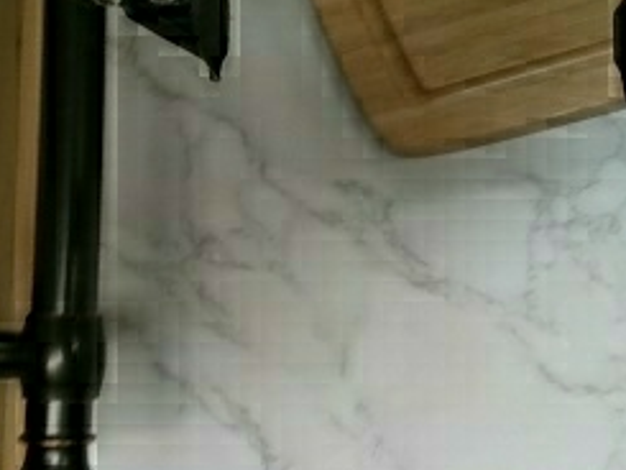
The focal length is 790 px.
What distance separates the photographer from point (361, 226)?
337 mm

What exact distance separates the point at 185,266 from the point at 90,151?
95 millimetres

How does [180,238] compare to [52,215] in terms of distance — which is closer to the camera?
[52,215]

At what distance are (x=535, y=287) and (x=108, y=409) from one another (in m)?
0.19

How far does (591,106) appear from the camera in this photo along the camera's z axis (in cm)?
31.7

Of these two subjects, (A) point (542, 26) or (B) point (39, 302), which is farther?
(A) point (542, 26)

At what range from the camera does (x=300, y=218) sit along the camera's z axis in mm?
340

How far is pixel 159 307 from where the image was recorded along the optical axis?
343mm

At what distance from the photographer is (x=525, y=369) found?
1.063ft

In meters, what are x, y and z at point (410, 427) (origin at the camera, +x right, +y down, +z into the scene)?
(0.040, 0.079, 0.327)

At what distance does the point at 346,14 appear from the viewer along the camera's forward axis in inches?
12.87

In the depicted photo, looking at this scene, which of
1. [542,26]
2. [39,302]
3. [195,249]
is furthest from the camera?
[195,249]

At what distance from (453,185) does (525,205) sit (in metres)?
0.03

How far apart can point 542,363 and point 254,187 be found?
0.457 feet

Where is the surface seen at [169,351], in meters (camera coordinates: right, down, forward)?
(-0.062, 0.051, 0.341)

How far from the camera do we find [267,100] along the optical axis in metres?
0.35

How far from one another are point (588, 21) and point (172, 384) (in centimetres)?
22.6

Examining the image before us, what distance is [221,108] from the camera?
348 mm

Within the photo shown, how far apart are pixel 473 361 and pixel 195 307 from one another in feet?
0.39

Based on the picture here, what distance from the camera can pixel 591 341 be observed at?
1.058 ft

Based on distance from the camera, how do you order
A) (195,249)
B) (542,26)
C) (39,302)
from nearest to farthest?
(39,302), (542,26), (195,249)

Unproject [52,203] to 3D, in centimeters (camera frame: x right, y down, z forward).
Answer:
(-8.6, -1.1, 25.6)
